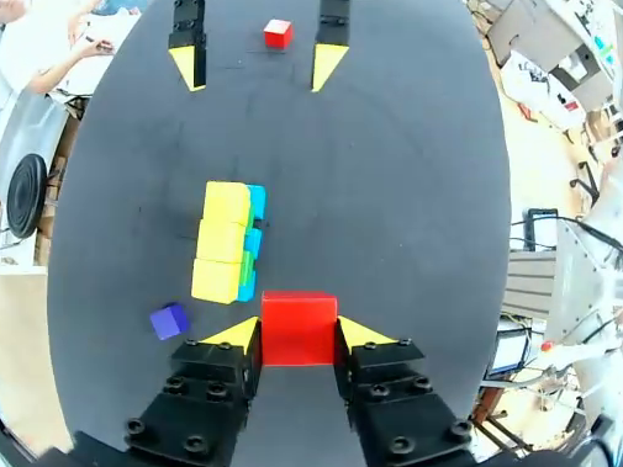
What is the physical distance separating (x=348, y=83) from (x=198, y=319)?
34.9 cm

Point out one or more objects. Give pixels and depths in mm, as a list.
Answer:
- red cube (297, 329): 101 mm

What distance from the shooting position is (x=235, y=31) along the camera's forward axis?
299 millimetres

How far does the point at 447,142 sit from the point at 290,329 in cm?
32.0

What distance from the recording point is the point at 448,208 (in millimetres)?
293

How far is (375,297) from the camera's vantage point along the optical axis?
279 mm

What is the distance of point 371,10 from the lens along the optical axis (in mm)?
316

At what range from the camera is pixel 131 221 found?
0.268m

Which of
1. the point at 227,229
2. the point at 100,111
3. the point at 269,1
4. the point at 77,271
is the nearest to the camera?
the point at 227,229

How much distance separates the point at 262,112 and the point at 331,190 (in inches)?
5.07

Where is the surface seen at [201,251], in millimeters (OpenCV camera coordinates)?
(-83, 15, 186)

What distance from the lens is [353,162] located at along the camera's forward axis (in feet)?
0.952

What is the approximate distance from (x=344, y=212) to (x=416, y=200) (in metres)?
0.090

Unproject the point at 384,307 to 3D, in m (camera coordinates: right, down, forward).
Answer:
(0.083, 0.084, 0.278)

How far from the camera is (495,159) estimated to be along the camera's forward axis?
0.305 meters

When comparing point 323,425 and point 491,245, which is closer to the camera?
point 323,425

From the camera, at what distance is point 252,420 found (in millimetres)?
257

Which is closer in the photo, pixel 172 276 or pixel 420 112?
pixel 172 276
